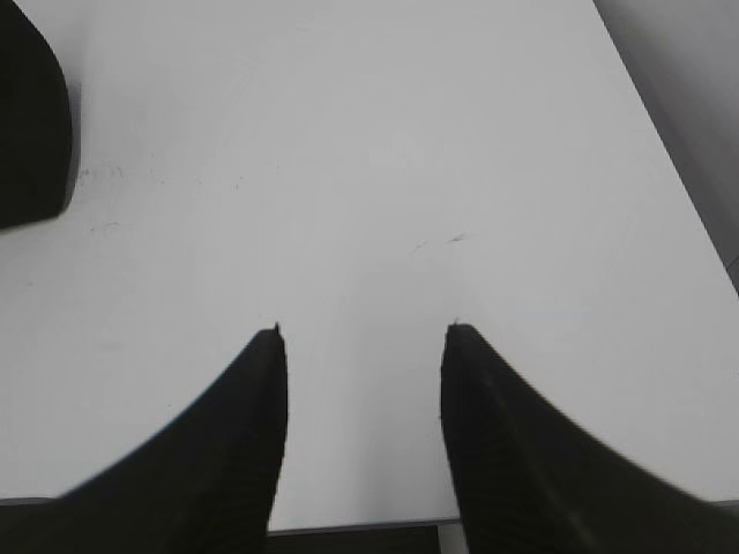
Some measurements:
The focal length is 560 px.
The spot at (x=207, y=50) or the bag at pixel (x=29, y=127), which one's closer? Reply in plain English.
Going with the bag at pixel (x=29, y=127).
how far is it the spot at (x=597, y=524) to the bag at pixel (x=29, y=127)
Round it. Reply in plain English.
About 17 inches.
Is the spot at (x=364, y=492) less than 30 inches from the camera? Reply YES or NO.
YES
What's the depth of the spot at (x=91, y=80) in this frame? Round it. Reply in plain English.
Around 19 inches.
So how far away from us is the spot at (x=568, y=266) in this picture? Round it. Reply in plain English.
Its depth is about 15 inches.
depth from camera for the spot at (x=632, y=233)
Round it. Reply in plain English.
About 15 inches from the camera.
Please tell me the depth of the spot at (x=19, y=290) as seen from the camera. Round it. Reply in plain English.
It's about 15 inches away.
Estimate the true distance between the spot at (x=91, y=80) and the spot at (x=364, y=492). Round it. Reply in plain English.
Close to 16 inches.
